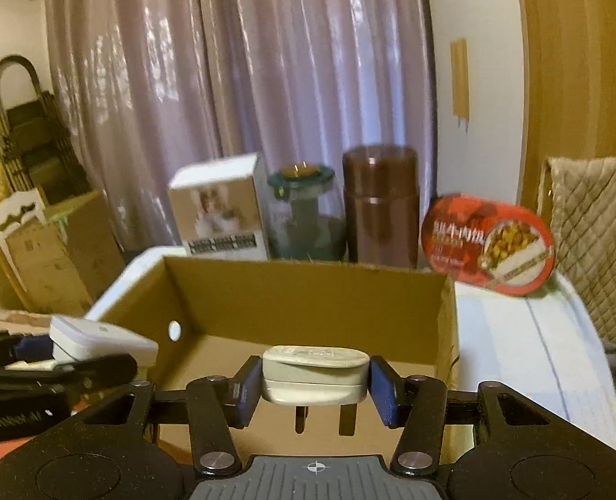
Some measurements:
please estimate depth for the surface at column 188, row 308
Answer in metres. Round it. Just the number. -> 0.43
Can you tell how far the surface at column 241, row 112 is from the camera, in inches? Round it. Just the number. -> 51
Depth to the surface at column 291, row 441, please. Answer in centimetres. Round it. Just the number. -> 29
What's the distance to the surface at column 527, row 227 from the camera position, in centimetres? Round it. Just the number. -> 39
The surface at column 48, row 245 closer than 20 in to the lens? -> no
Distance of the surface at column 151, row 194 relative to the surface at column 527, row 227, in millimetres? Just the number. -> 1631
